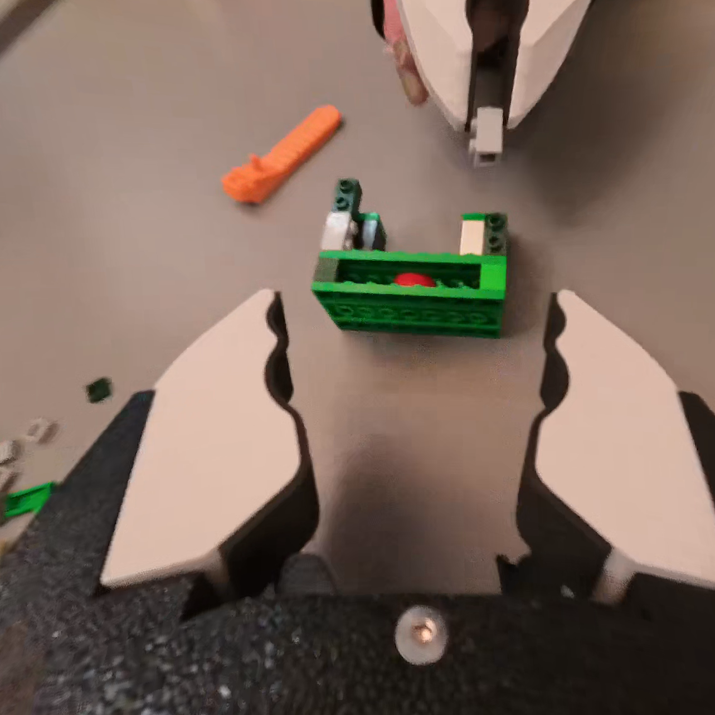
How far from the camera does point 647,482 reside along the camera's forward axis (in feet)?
0.219

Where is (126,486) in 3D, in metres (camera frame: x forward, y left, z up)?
(0.077, 0.035, -0.019)

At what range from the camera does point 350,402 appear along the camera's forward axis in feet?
0.554

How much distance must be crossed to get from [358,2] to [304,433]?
0.317 meters

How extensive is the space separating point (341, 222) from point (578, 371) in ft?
0.333

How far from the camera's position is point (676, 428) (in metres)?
0.075

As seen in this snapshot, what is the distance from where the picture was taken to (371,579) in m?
0.144

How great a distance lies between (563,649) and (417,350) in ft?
0.415

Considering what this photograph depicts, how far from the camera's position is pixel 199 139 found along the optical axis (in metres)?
0.257

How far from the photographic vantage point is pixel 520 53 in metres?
0.122

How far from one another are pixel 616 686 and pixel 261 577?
50 millimetres

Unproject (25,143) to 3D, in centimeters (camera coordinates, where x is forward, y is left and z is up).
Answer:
(29.5, 19.9, 13.2)

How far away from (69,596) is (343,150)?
21.3 cm

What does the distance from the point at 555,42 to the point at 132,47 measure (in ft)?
1.026

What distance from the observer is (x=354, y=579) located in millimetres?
145

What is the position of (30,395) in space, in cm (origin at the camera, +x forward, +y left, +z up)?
(20.9, 13.3, -1.4)

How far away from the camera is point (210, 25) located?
309 millimetres

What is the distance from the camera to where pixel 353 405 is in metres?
0.168
